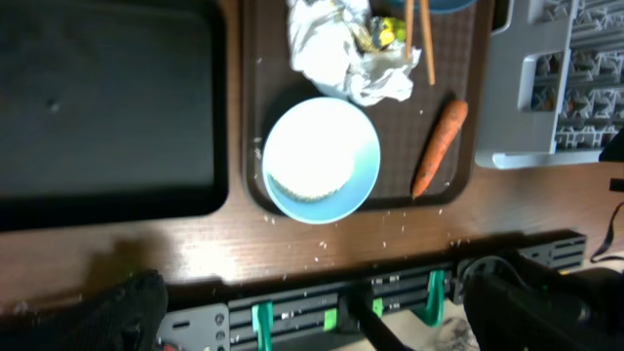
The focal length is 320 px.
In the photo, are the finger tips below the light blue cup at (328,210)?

Yes

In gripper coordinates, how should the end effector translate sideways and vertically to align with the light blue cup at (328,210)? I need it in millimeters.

14 mm right and 105 mm down

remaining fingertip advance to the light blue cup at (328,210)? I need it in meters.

0.211 m

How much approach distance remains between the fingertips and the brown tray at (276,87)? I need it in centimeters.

25.1 cm

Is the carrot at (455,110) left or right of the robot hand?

Right

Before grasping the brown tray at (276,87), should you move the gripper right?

No

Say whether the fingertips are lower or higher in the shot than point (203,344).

Higher

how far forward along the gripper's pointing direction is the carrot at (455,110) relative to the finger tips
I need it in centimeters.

30.0 cm

